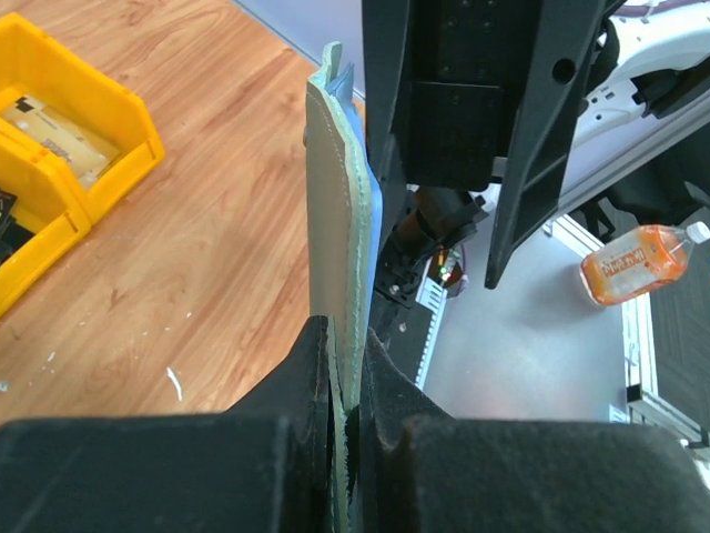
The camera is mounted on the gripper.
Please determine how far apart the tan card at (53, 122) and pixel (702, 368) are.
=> 327.3 centimetres.
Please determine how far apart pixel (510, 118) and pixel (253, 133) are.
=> 49.0 centimetres.
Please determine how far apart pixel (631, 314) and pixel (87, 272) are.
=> 92.2 centimetres.
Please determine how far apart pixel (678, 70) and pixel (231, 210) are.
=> 48.2 centimetres.
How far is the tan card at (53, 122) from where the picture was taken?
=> 49.2 centimetres.
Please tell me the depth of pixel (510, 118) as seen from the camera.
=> 21.0 centimetres.
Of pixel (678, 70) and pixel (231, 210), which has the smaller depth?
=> Pixel (678, 70).
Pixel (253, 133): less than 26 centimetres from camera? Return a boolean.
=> False
